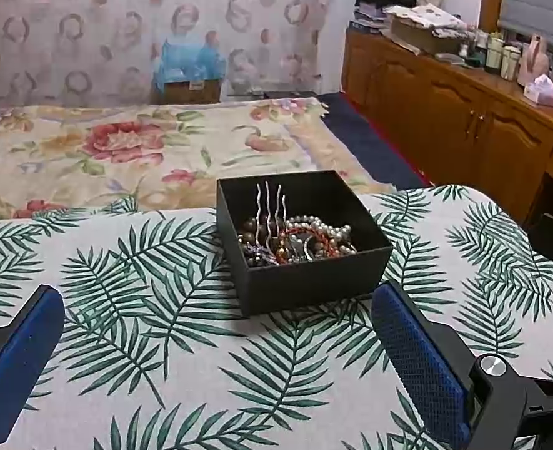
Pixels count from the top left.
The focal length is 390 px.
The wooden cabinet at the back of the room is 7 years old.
Input: How far does the camera sit from the leafy cloth at (x=170, y=353)? A rough figure will do. Reply in plain English.
Output: It's 0.27 meters away.
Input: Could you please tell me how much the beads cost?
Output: Sorry, the photo can't show that.
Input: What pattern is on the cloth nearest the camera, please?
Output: It has green, fern-like or palm-like leaves on a white background.
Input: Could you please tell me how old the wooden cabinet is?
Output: The wooden cabinet is 7 years old.
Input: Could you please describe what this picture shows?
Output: An open black box of beaded jewellery sits on a leaf-patterned cloth between two gripper fingers, with a floral-covered surface and a wooden cabinet behind it.
